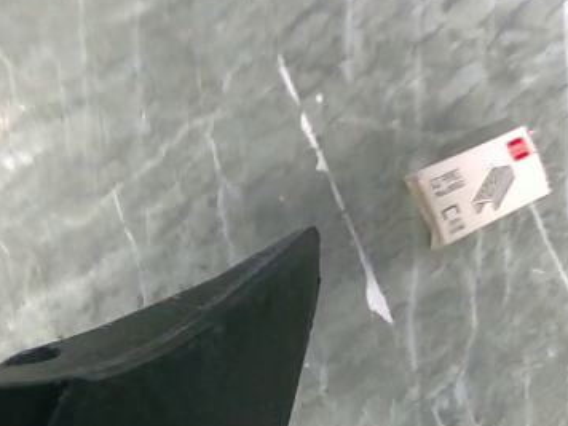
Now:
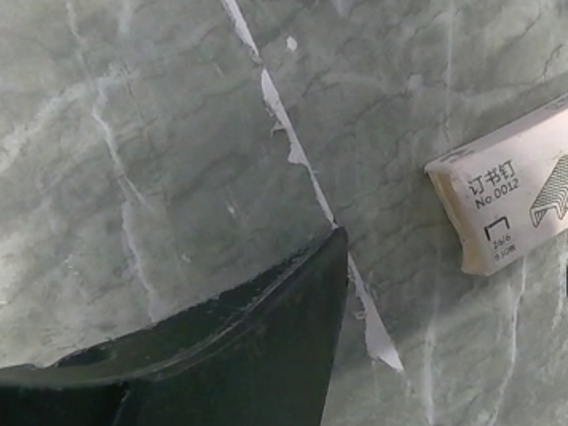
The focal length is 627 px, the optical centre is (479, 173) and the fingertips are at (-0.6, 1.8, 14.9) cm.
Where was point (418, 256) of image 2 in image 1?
[402, 240]
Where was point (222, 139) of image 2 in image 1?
[277, 153]
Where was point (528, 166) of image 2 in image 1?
[470, 173]
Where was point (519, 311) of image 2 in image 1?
[477, 289]
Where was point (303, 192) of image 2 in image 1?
[325, 190]
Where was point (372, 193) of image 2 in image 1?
[370, 194]
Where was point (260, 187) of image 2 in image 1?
[299, 185]
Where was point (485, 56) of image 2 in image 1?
[442, 108]
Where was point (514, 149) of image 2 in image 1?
[460, 162]
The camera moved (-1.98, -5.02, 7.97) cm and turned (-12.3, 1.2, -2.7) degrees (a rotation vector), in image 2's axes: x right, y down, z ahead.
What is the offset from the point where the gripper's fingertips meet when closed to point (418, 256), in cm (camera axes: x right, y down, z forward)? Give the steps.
Match in image 1: (402, 240)
Lens distortion: small
Without the rotation = (402, 240) rotated by (12.3, -1.2, 2.7) degrees = (389, 101)
Shift in y = 101 - 256 = -155 px
Pixels from centre = 101 - 173 = -72 px
Depth = (focal length · move down - pixels from centre · move ahead) / shift = (627 · (-5.02) - (-72) · 7.97) / (-155) = (-3147.54 - (-573.84)) / (-155) = -2573.7 / (-155) = 16.6 cm
Right of the camera = (x - centre x) · depth / focal length = (418 - 479) · 16.6 / 627 = -1.6 cm
Down from the camera = (y - centre y) · depth / focal length = (256 - 173) · 16.6 / 627 = 2.2 cm
Offset = (right, down, depth) - fingertips = (-1.6, 2.2, 16.6) - (-0.6, 1.8, 14.9) = (-1.0, 0.4, 1.7) cm
Between the fingers? maybe
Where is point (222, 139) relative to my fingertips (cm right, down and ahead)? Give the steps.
Match in image 1: (277, 153)
Lens distortion: small
Without the rotation = (277, 153) rotated by (12.3, -1.2, 2.7) degrees = (260, 4)
Shift in y = 4 - 139 = -135 px
Pixels from centre = 4 - 173 = -169 px
Depth = (focal length · move down - pixels from centre · move ahead) / shift = (627 · (-5.02) - (-169) · 7.97) / (-135) = (-3147.54 - (-1346.93)) / (-135) = -1800.61 / (-135) = 13.3 cm
Right of the camera = (x - centre x) · depth / focal length = (222 - 479) · 13.3 / 627 = -5.5 cm
Down from the camera = (y - centre y) · depth / focal length = (139 - 173) · 13.3 / 627 = -0.7 cm
Offset = (right, down, depth) - fingertips = (-5.5, -0.7, 13.3) - (-0.6, 1.8, 14.9) = (-4.9, -2.5, -1.6) cm
Between the fingers? no
